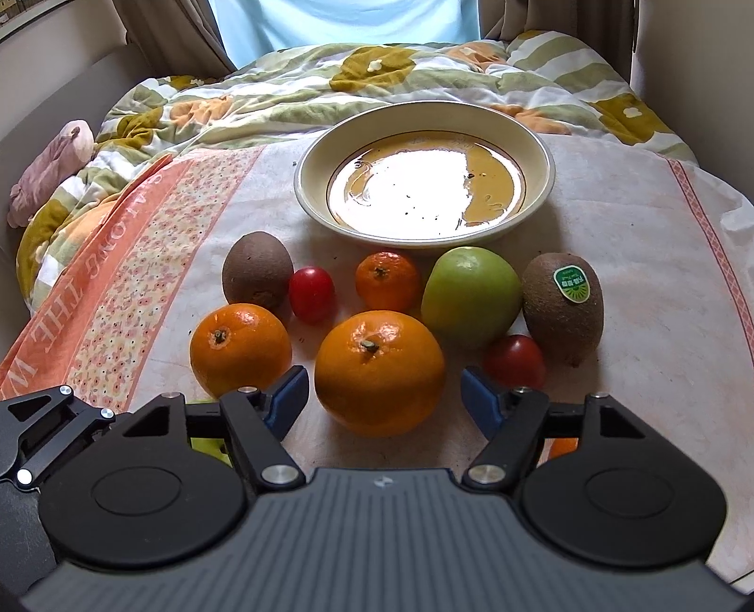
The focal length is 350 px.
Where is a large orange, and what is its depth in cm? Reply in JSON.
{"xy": [380, 365], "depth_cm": 14.6}
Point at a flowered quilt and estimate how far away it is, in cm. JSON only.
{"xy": [283, 90], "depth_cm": 91.5}
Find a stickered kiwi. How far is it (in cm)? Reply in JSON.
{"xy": [563, 306], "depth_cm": 15.4}
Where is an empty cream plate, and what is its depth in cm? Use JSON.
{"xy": [424, 120], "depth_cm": 31.9}
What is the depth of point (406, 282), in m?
0.195
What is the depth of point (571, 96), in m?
0.649
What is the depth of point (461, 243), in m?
0.196
